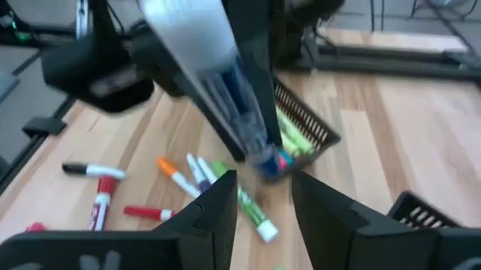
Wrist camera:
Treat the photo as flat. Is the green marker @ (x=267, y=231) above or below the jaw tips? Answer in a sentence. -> The green marker @ (x=267, y=231) appears below the jaw tips in the photo.
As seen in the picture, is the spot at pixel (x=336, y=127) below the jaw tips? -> No.
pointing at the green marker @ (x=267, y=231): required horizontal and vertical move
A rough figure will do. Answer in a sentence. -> Getting the TCP in line with the green marker @ (x=267, y=231) takes 1 in right and 5 in down.
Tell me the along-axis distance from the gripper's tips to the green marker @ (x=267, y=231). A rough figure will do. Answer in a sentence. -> The approach depth from the fingertips to the green marker @ (x=267, y=231) is about 5 in.
